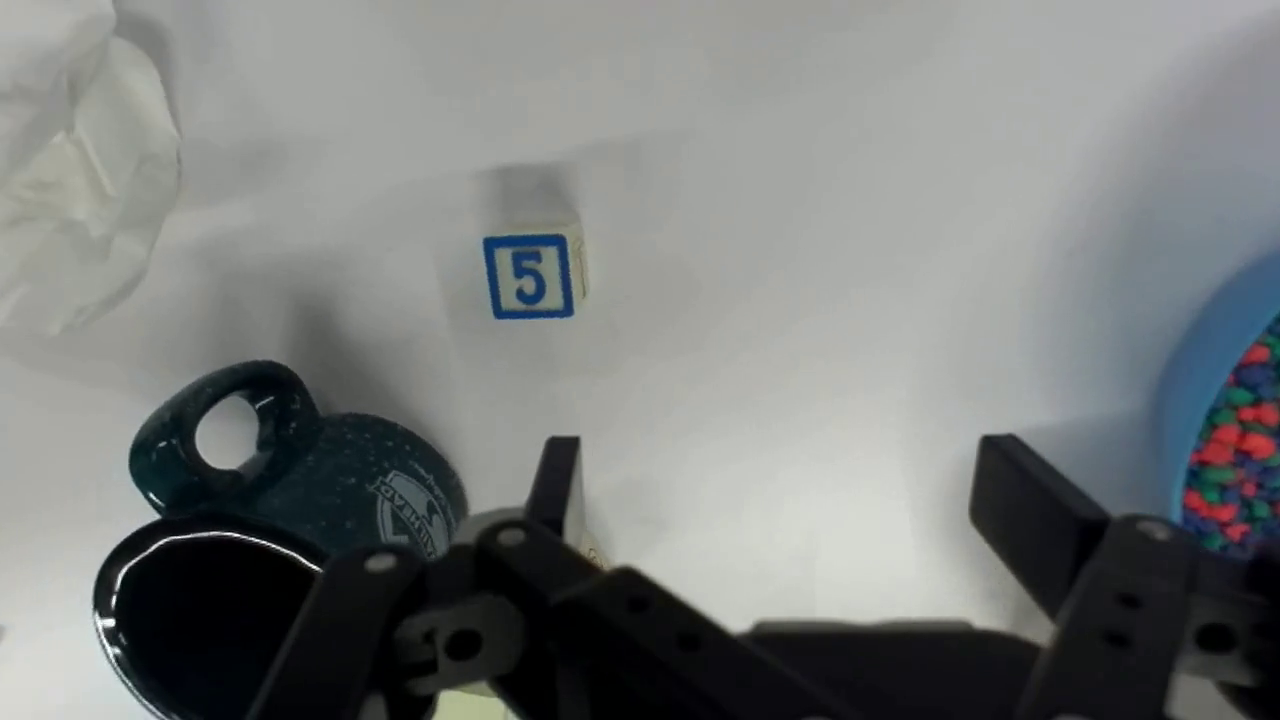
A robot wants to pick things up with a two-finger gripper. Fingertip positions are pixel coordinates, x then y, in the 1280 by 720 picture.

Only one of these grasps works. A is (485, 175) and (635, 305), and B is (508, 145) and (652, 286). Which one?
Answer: A

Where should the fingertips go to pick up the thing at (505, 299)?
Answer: [[480, 262], [616, 261]]

